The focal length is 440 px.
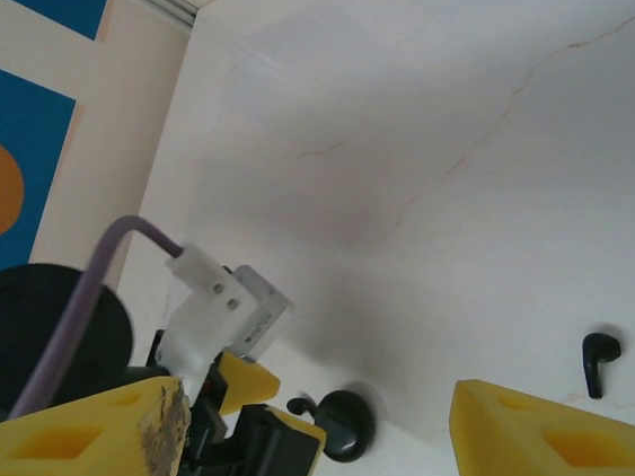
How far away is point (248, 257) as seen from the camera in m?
0.482

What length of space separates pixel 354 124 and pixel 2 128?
0.589 m

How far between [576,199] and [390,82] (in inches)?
7.68

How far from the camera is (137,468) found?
0.070m

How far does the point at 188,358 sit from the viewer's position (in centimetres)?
22.6

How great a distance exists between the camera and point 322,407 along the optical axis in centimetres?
32.9

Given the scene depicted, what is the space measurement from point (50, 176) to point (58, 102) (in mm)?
124

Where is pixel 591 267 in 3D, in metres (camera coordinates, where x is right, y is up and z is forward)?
(0.150, -0.016, 0.241)

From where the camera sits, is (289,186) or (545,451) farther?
(289,186)

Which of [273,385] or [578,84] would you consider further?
[273,385]

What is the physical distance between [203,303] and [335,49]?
332 millimetres

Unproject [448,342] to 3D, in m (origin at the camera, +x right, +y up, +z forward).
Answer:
(0.086, -0.069, 0.291)

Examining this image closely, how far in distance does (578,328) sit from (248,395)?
20.0 cm

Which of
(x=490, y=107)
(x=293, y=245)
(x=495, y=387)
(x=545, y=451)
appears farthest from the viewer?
(x=293, y=245)

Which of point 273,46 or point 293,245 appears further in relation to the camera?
point 273,46

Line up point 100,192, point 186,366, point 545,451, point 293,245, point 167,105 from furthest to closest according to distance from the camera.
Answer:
point 167,105 → point 100,192 → point 293,245 → point 186,366 → point 545,451

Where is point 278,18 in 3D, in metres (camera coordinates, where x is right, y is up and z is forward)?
(-0.051, 0.283, 0.566)

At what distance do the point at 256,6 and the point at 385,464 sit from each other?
0.592 m

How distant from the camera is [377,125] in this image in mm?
388

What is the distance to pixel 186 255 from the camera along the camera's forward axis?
9.62 inches

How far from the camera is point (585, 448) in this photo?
7.0 cm

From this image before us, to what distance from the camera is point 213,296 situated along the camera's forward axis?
0.239 m

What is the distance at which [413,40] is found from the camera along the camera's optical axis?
0.381 metres
